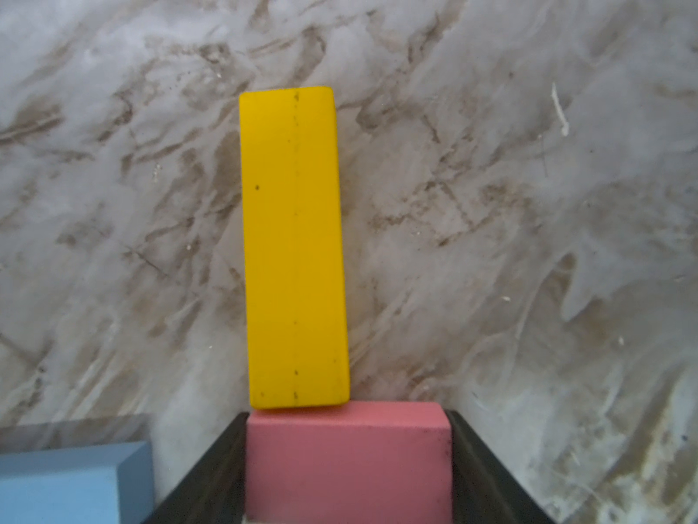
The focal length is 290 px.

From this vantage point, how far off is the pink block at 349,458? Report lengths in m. 0.082m
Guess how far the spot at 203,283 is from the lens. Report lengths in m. 0.103m
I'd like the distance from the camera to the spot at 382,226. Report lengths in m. 0.102m
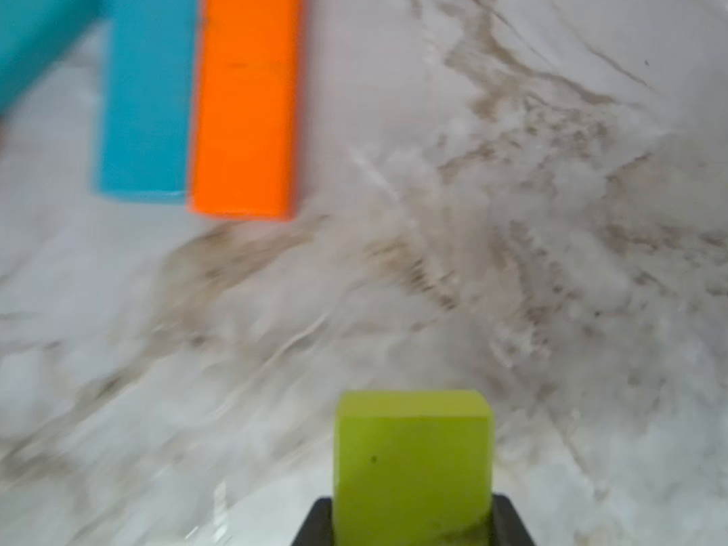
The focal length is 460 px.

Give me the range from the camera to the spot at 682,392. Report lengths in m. 0.143m
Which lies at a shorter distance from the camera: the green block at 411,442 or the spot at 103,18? The green block at 411,442
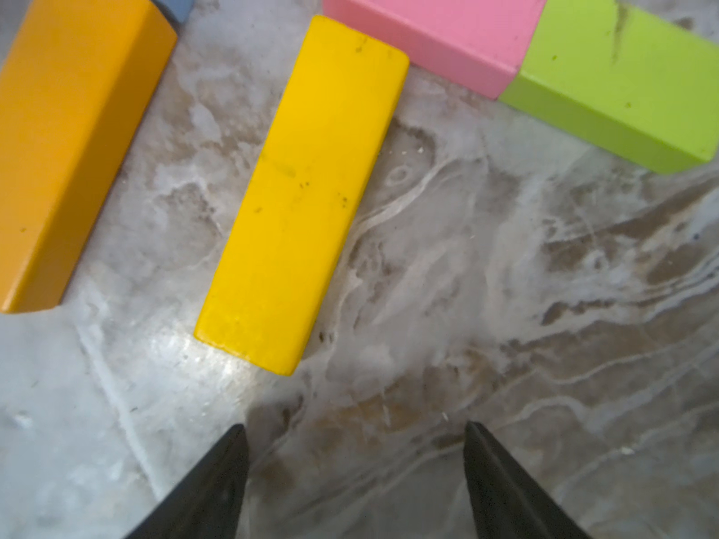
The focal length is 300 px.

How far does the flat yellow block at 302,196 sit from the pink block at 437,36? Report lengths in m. 0.056m
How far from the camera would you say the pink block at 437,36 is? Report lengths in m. 0.084m
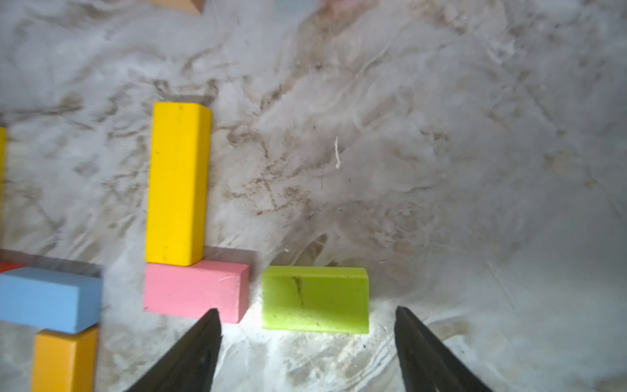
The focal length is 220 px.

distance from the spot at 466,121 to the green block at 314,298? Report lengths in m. 0.128m
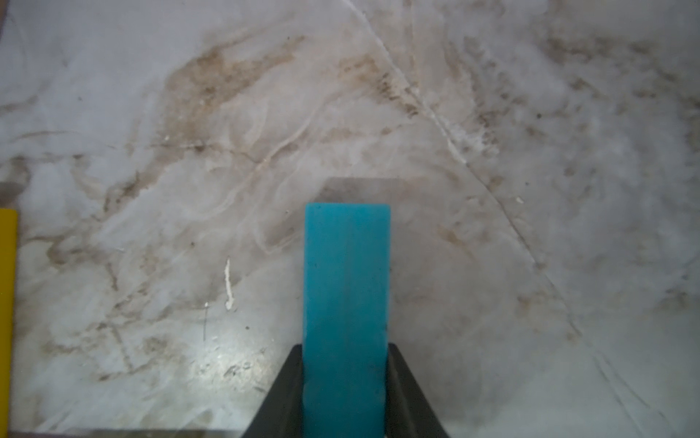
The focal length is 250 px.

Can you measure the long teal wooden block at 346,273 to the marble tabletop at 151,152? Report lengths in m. 0.087m
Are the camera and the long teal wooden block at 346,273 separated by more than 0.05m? Yes
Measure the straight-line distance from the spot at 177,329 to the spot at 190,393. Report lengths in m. 0.024m
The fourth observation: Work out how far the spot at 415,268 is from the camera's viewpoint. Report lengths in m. 0.130m
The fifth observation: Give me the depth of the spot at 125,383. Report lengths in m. 0.096m
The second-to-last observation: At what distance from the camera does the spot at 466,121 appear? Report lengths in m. 0.127m
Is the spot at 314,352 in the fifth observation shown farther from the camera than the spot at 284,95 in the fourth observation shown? No
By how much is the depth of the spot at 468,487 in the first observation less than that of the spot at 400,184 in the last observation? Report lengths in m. 0.020m
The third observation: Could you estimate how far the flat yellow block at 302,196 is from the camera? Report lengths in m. 0.082m
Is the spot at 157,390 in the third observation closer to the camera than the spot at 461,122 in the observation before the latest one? Yes
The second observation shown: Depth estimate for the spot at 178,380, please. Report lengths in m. 0.158m
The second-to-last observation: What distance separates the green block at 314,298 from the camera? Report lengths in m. 0.121m
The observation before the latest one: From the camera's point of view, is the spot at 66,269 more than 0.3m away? No
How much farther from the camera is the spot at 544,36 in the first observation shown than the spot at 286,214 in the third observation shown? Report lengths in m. 0.021m
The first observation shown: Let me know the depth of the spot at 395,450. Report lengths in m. 0.082m
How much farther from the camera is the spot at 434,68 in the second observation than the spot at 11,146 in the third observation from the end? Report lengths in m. 0.073m
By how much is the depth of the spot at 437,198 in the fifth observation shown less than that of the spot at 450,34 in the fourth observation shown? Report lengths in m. 0.032m
